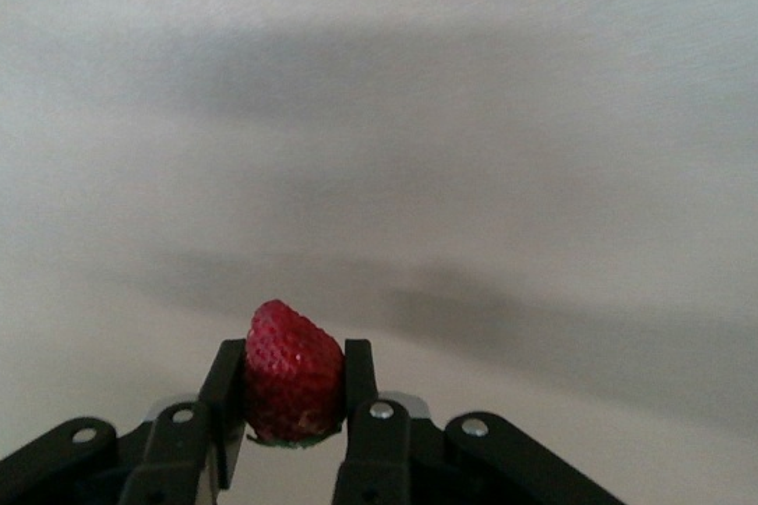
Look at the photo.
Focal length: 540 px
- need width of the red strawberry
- 25 millimetres
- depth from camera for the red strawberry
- 136 millimetres
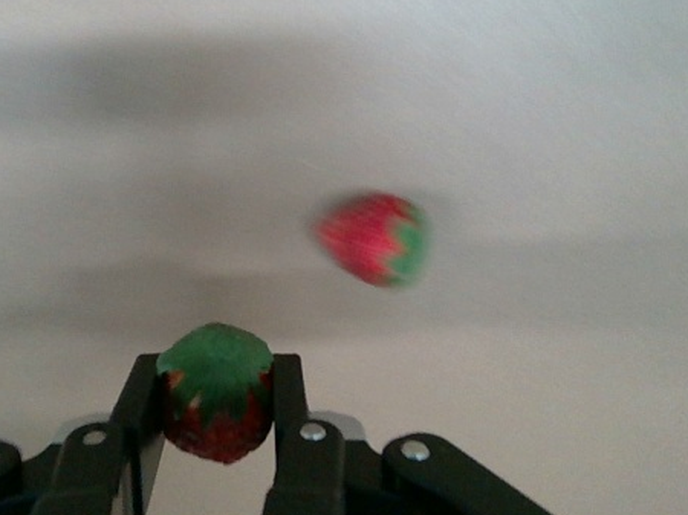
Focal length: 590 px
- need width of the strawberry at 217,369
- 25 millimetres
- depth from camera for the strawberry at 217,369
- 140 millimetres
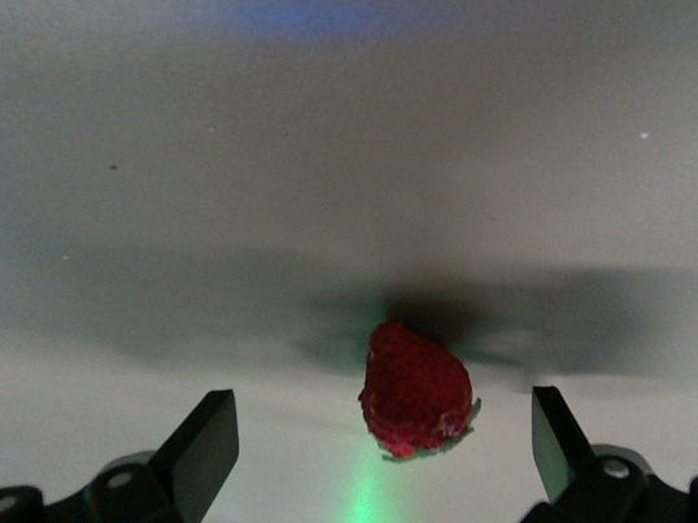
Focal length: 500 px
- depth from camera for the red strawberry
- 129 millimetres
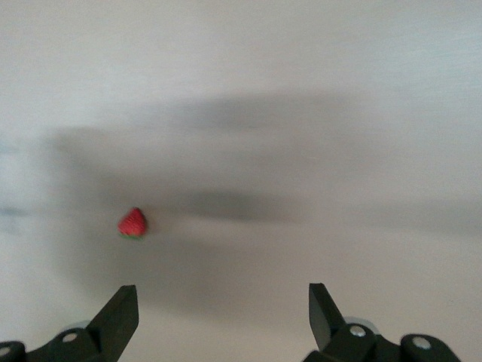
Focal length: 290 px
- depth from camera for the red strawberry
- 368 millimetres
